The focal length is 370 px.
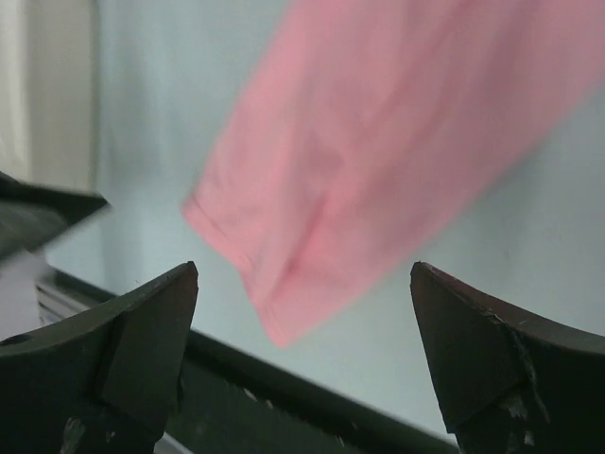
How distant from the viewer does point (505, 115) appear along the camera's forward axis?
0.21 m

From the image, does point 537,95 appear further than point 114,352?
Yes

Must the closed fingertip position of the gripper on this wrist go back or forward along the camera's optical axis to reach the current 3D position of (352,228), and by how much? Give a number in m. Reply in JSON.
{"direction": "forward", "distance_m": 0.113}

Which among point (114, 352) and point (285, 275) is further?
point (285, 275)

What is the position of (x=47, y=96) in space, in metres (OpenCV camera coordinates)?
(-0.283, -0.146, 0.399)

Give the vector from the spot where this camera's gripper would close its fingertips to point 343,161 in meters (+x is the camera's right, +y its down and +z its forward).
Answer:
(0.028, -0.066, 0.116)

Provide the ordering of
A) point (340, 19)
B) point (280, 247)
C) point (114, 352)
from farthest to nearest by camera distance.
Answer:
point (280, 247)
point (340, 19)
point (114, 352)

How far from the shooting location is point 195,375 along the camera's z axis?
1.383ft

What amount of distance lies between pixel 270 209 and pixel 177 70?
0.616ft

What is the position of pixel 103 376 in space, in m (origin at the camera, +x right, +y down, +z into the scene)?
(-0.045, 0.032, 0.080)

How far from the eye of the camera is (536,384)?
2.68 inches

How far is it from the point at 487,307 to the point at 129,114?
1.488 ft

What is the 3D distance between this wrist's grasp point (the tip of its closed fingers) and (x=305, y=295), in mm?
150

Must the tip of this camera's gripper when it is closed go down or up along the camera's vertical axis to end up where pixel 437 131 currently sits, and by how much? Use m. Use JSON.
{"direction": "up", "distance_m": 0.078}

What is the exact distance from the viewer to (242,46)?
31.6 centimetres

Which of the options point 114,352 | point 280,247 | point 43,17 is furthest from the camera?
point 43,17

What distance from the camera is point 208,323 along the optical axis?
39.6cm

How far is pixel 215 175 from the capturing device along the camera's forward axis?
347mm

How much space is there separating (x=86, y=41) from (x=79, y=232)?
0.27m

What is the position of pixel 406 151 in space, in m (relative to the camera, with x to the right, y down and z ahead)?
(0.064, -0.050, 0.237)

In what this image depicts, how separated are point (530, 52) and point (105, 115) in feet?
1.52

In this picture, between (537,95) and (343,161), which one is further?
(343,161)

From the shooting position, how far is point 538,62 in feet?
0.64

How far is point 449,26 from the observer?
0.22m

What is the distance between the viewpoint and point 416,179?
0.23m

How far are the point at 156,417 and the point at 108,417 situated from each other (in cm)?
2.9

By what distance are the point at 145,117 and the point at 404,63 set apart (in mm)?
305
